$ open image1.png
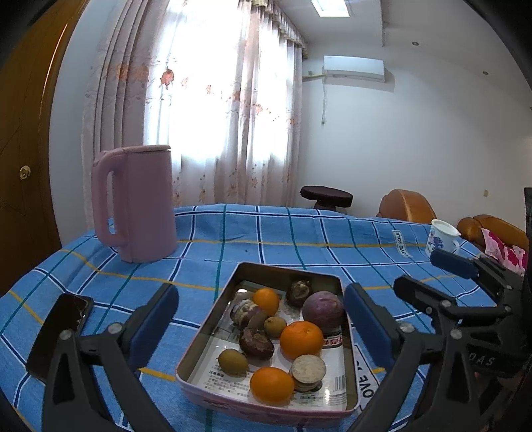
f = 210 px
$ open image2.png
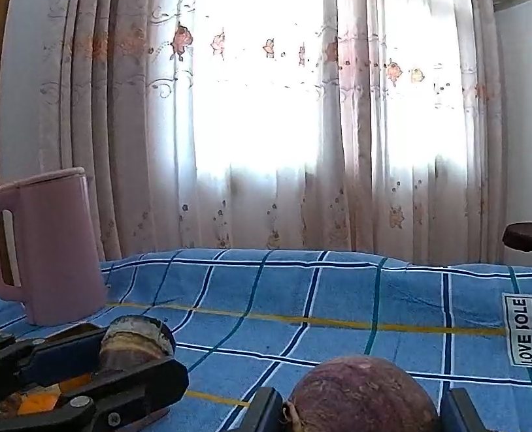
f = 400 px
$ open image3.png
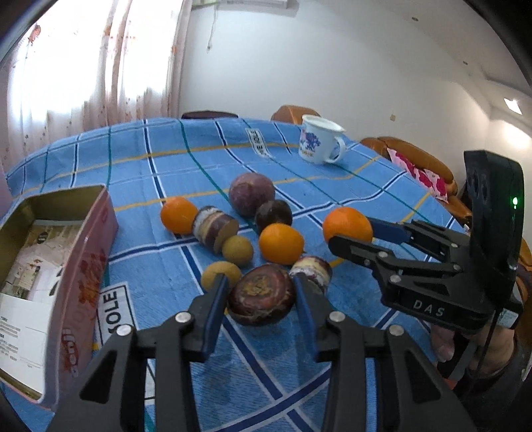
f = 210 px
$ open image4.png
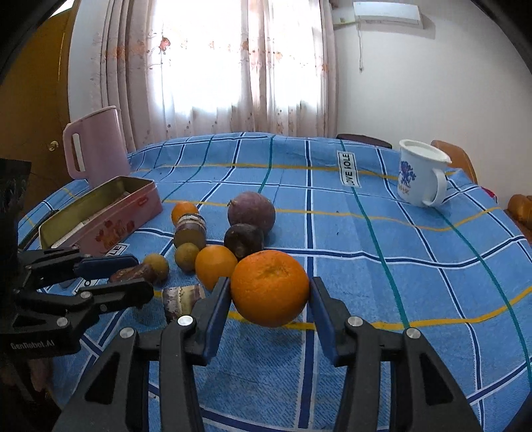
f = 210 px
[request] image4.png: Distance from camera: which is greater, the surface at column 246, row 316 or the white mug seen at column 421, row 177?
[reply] The white mug seen at column 421, row 177.
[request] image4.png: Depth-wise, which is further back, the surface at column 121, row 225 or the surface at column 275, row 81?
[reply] The surface at column 275, row 81.
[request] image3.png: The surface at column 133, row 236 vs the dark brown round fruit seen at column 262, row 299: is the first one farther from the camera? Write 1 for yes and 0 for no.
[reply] 1
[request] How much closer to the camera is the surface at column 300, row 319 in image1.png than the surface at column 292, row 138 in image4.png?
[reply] 16.2 cm.
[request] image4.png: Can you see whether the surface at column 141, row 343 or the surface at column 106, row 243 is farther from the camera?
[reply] The surface at column 106, row 243.
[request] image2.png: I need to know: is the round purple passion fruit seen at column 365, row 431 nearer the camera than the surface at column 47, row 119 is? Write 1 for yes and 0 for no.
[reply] 1
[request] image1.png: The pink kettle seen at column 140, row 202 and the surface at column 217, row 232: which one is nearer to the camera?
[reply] The pink kettle seen at column 140, row 202.
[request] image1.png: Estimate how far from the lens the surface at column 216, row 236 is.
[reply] 44.7 cm.
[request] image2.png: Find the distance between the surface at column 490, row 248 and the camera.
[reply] 214.4 cm.
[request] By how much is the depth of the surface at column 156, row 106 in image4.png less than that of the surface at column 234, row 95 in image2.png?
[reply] 46.8 cm.
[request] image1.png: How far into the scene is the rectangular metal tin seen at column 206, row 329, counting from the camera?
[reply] 18.7 cm.
